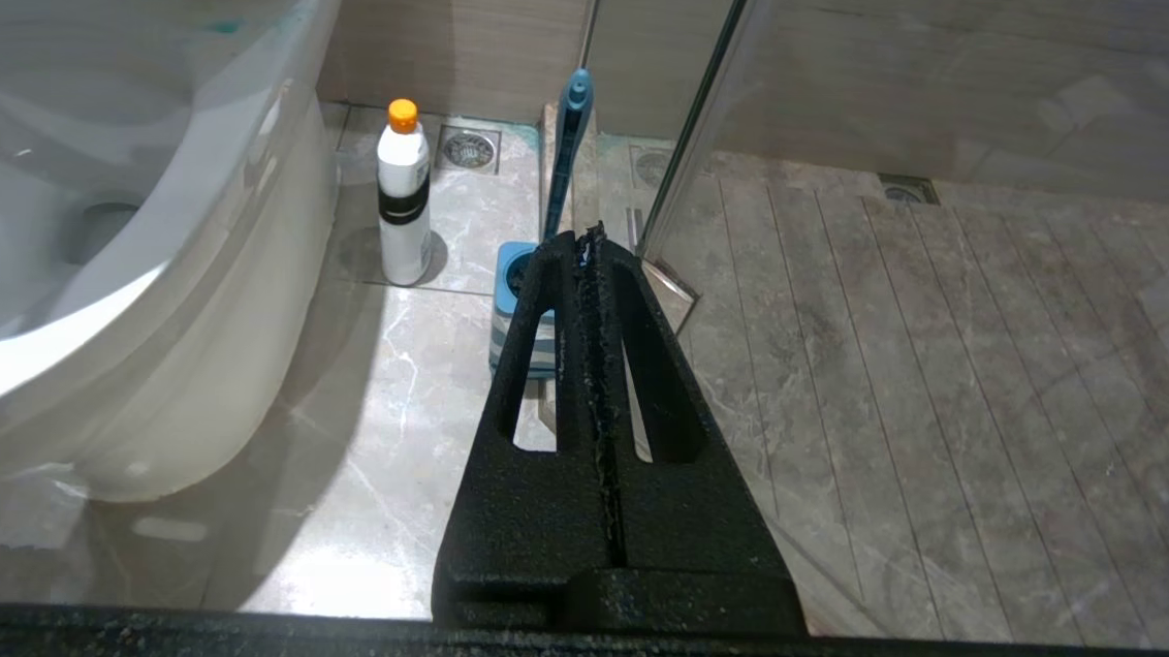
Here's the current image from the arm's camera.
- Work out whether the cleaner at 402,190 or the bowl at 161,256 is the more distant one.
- It's the cleaner.
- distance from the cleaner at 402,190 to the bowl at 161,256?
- About 36.6 cm, straight-line.
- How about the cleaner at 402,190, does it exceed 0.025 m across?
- Yes
